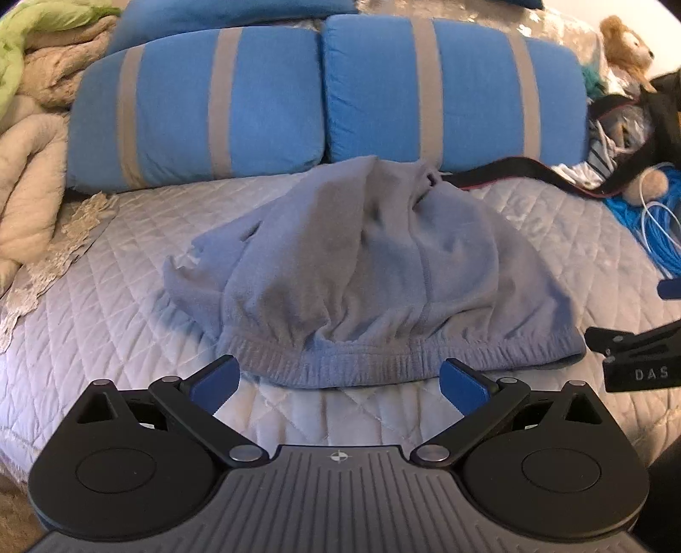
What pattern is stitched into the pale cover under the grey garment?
A quilted diamond pattern
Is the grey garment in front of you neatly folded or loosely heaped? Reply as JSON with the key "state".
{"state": "loosely heaped"}
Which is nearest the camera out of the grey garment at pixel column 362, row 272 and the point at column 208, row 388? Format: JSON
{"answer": "point at column 208, row 388"}
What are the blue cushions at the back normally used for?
Leaning or resting on
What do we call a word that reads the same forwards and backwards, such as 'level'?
It is called a palindrome.
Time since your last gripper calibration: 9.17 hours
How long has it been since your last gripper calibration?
9.17 hours
